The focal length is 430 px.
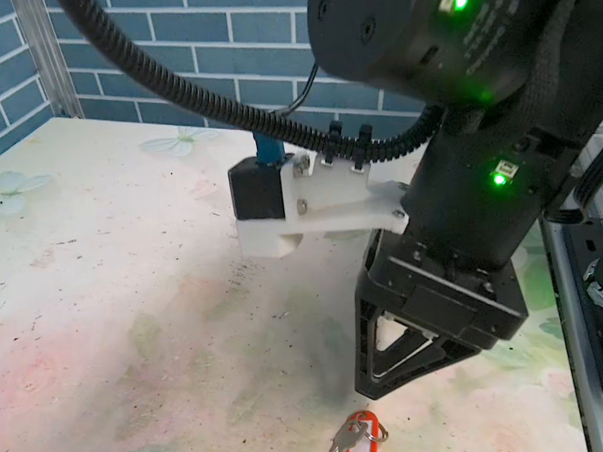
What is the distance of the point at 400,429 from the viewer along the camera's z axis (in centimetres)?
28.0

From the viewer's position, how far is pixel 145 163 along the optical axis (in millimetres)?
568

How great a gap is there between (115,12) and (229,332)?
0.522 m

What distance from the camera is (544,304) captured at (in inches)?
14.53

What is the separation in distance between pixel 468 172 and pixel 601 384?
0.746 ft

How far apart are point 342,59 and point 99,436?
27.1cm

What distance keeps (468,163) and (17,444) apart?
0.319 metres

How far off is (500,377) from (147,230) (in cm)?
35.1

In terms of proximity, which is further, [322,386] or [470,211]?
[322,386]

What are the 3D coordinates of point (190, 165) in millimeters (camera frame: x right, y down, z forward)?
(-144, -68, 561)

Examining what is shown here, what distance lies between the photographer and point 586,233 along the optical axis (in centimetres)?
41.5

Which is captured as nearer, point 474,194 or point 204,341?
point 474,194

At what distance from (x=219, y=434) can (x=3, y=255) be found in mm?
311

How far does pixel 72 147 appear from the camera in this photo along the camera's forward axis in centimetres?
61.0

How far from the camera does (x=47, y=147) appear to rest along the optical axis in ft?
2.010

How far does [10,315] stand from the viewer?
362 millimetres

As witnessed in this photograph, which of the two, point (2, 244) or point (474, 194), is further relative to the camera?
point (2, 244)

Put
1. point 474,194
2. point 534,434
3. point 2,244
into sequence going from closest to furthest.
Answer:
1. point 474,194
2. point 534,434
3. point 2,244

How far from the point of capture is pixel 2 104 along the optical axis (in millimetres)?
635

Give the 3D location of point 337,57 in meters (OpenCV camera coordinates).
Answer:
(0.010, -0.048, 0.148)

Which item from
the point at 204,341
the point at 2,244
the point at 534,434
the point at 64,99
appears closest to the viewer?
the point at 534,434

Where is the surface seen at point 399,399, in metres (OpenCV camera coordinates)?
(0.068, 0.116, 0.298)

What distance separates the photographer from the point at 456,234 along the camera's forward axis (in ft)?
0.631
